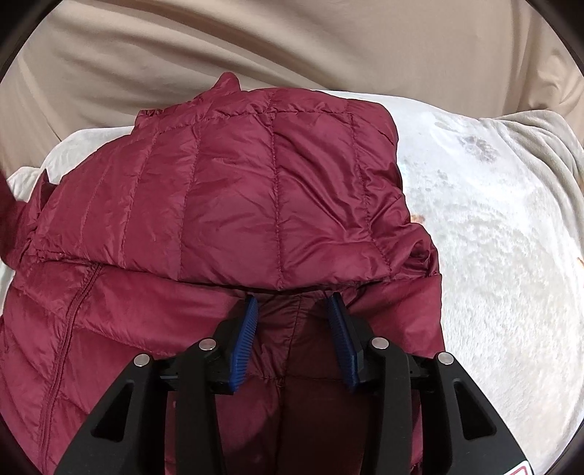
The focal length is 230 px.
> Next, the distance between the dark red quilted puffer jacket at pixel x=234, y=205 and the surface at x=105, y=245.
~8.9 centimetres
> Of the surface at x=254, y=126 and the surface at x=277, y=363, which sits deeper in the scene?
the surface at x=254, y=126
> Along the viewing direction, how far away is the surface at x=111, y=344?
~8.8 centimetres
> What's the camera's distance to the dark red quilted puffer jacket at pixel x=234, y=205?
~10.6 centimetres
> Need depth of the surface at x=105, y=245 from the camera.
~10.5 centimetres
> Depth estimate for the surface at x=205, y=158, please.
~11.9 centimetres
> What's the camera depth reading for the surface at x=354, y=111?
~11.9 centimetres
